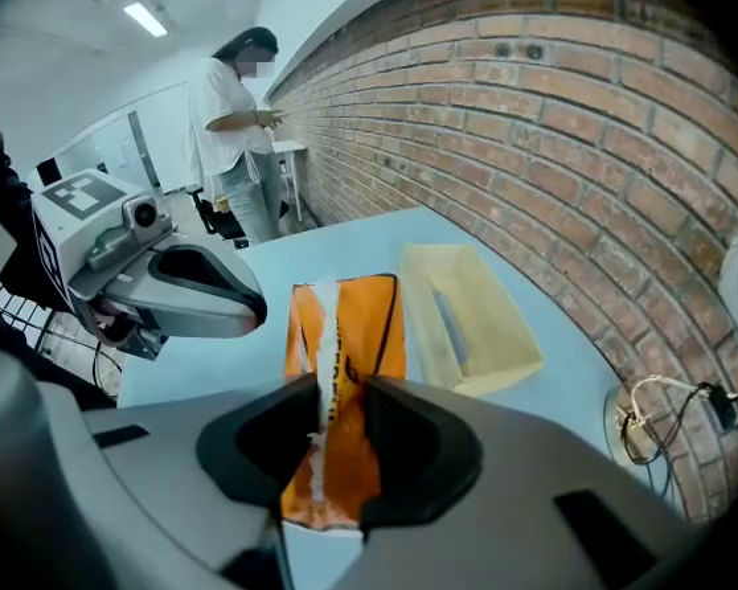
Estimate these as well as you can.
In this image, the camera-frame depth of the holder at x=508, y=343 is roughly 24.3 cm.
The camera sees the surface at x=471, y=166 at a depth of 41.6 cm.
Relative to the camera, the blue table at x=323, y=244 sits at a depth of 44.0 cm.
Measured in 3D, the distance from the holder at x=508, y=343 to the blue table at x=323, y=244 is 39.7 cm.
